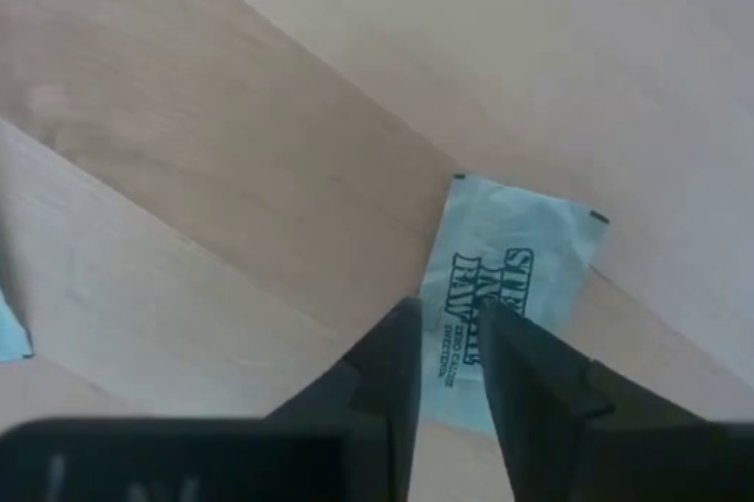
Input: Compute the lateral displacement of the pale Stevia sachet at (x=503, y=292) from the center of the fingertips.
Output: Right: 1.1 cm
